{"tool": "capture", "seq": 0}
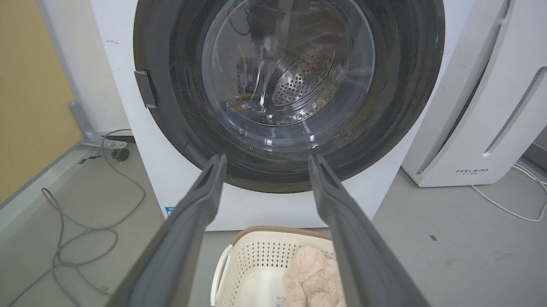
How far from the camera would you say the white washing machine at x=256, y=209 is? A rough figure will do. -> 571 millimetres
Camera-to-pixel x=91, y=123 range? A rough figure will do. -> 959 millimetres
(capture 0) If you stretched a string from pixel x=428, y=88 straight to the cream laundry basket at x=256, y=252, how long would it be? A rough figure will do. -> 509 millimetres
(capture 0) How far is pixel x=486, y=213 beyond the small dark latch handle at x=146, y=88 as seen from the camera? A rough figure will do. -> 395 millimetres
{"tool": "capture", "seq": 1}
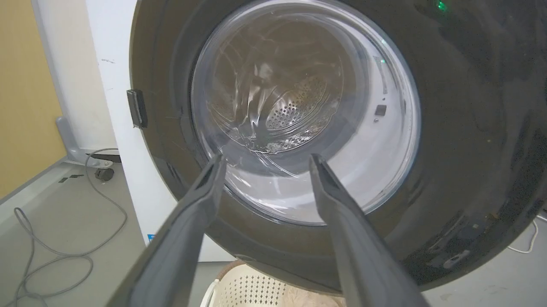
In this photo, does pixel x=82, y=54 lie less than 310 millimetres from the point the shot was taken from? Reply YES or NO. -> NO
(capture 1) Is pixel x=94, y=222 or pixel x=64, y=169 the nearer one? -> Pixel x=94, y=222
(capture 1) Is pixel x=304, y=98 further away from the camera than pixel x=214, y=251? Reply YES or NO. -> NO
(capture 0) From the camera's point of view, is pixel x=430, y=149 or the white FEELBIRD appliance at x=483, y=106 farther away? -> Pixel x=430, y=149
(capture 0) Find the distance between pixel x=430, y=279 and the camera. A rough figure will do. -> 550 millimetres
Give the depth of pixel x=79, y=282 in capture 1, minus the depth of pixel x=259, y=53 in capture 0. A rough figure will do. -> 130 millimetres
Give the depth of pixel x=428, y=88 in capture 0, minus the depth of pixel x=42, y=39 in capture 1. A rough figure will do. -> -347 millimetres
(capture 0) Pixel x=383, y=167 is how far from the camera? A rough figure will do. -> 510 millimetres
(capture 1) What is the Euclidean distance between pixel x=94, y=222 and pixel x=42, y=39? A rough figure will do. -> 686 millimetres
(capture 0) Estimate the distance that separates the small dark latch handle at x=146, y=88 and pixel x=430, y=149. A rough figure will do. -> 911 millimetres
